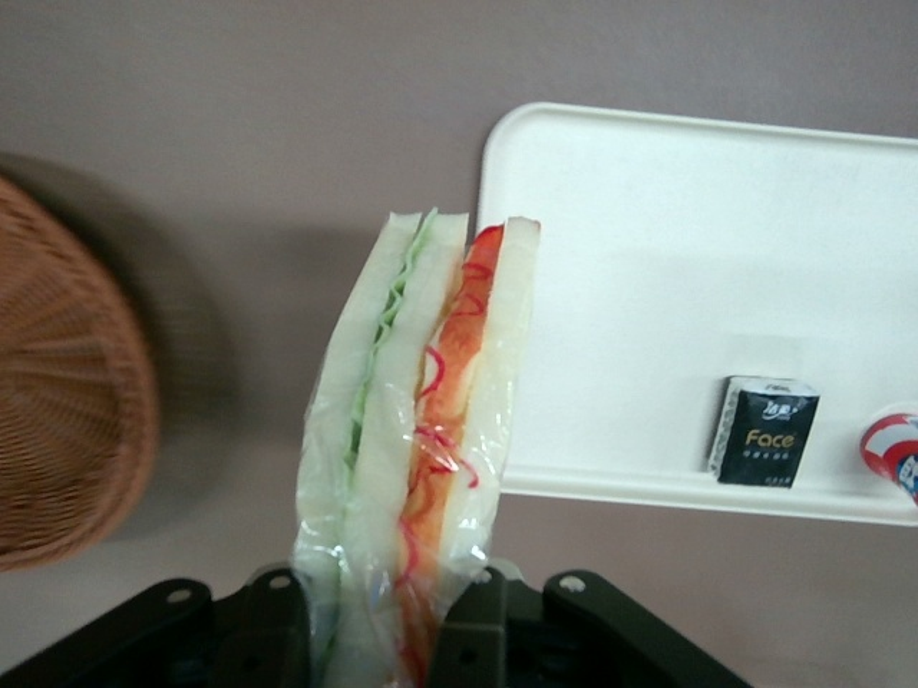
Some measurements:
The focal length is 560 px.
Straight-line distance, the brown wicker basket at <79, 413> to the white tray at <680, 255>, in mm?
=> 432 millimeters.
